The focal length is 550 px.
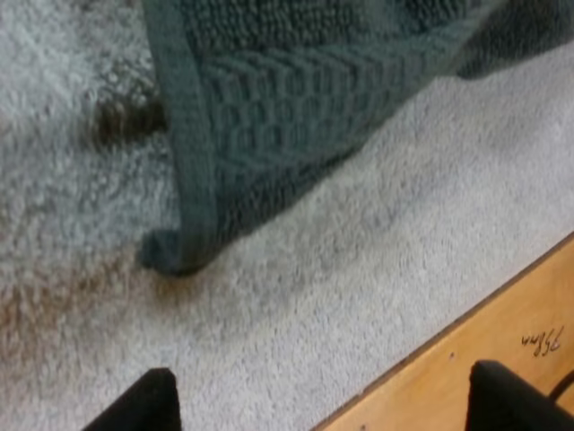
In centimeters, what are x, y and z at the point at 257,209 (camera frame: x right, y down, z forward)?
(-1.2, -0.5, 16.4)

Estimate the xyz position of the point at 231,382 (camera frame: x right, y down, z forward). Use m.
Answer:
(-0.022, 0.052, 0.182)

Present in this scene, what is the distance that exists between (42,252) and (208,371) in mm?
68

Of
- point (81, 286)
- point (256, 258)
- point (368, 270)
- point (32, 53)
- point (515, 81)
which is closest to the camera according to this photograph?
point (32, 53)

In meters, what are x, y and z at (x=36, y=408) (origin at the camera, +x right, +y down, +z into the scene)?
(-0.066, 0.046, 0.138)

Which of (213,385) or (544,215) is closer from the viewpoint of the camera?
(213,385)

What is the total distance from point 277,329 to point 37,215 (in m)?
0.092

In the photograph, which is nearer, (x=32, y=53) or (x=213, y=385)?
(x=32, y=53)

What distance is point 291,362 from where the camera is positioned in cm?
20.0

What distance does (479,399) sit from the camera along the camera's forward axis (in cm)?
7.9

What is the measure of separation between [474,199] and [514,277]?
0.069 meters

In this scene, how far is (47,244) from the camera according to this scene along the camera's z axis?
0.128 meters

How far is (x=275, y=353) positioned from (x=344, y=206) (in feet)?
0.189

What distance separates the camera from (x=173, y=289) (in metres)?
0.154

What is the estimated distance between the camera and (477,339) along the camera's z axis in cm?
28.5

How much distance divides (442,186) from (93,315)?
0.152 m

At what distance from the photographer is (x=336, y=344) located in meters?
0.215

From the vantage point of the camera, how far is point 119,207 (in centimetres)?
13.4

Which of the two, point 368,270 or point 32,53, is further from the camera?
point 368,270

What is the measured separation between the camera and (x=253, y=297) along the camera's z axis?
17.7cm

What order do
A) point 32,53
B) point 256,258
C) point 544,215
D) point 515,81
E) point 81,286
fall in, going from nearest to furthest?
point 32,53 < point 81,286 < point 256,258 < point 515,81 < point 544,215

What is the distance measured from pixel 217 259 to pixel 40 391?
2.23 inches

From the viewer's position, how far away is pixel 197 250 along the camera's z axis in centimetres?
15.4
